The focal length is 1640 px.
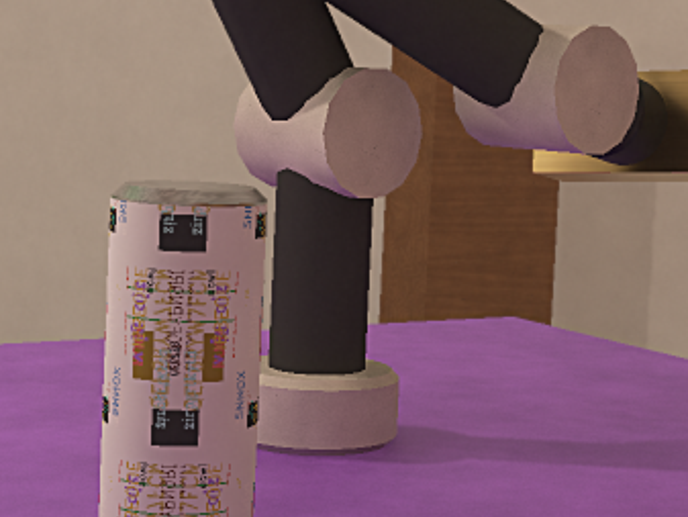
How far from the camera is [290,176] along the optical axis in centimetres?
76.4

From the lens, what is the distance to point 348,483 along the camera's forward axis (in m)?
0.71

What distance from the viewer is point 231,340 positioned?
1.820ft

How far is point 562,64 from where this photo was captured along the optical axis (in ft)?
2.42

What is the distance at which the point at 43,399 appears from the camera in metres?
0.86

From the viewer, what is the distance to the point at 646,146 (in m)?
0.85

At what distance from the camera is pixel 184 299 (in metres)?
0.55

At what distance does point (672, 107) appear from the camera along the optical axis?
0.86 meters

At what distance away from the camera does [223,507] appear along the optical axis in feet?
1.84

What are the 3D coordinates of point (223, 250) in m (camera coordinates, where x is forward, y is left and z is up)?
(0.549, 0.040, 0.003)
